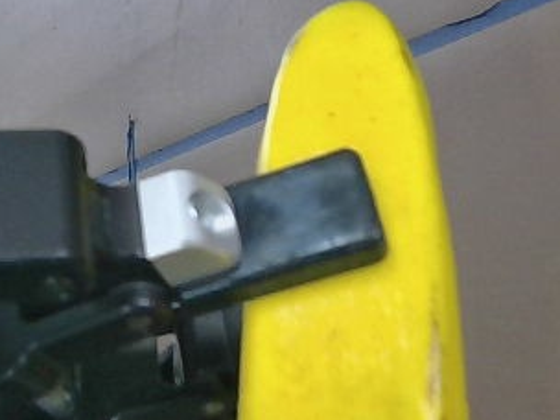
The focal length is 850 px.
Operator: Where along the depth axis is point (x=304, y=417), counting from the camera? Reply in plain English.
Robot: The camera is 15.0 centimetres from point (x=304, y=417).
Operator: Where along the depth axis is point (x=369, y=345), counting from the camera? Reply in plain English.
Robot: The camera is 15.0 centimetres from point (x=369, y=345).
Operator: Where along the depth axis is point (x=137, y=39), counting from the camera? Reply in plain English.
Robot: The camera is 63.5 centimetres from point (x=137, y=39).
